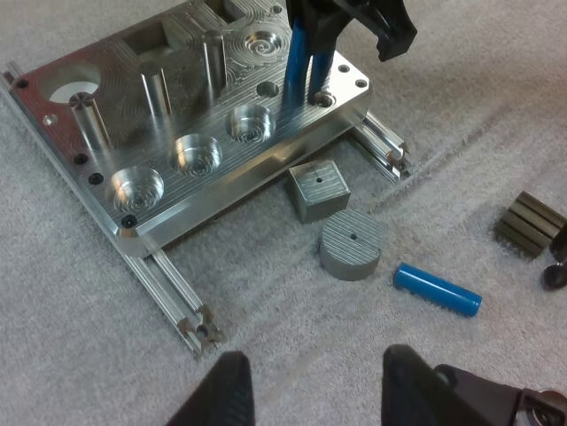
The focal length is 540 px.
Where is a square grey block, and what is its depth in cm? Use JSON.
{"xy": [317, 189], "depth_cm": 41.8}
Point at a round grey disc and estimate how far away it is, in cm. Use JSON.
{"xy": [351, 243], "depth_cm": 39.5}
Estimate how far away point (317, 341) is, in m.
0.38
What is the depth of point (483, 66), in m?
0.54
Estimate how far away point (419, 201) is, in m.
0.45
